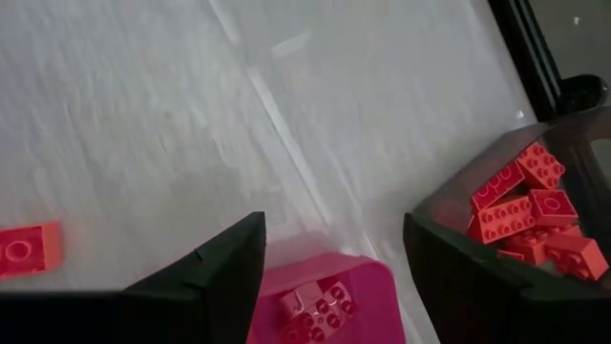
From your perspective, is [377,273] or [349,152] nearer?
[377,273]

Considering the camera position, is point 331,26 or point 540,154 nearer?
point 331,26

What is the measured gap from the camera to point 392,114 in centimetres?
30.1

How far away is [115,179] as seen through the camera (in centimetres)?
23.7

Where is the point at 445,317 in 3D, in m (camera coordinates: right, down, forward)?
(0.037, 0.038, 0.081)

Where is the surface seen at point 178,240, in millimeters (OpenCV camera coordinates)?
(-102, 55, 247)

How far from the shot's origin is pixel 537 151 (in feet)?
1.035

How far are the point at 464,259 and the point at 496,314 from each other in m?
0.013

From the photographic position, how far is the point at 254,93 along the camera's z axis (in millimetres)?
267

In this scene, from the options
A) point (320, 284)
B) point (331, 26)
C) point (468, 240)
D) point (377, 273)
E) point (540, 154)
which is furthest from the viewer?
point (540, 154)

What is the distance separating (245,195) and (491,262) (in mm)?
214

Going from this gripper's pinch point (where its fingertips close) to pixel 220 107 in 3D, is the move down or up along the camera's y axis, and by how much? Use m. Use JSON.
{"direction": "up", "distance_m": 0.072}

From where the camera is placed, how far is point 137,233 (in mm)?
239

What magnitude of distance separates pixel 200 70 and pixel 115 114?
7.4 centimetres

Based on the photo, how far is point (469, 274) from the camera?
0.230 ft

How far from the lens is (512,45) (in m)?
0.343

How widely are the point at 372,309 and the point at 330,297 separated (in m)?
0.035

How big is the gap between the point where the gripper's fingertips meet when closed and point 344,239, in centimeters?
18.2

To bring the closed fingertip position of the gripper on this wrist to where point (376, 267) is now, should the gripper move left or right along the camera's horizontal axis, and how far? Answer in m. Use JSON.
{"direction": "right", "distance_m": 0.042}

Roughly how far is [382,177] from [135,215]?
21.5 cm

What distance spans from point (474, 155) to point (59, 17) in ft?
1.269

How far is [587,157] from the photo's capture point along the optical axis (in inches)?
12.49

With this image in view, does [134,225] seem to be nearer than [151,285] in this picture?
No

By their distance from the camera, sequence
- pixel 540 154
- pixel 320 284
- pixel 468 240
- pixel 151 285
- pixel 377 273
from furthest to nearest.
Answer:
pixel 540 154 → pixel 320 284 → pixel 377 273 → pixel 468 240 → pixel 151 285

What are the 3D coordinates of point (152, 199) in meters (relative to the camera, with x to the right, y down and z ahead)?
(-0.121, 0.022, 0.243)

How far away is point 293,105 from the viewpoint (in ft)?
0.906

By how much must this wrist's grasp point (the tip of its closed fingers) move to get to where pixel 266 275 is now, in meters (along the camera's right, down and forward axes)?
(-0.042, 0.065, 0.140)
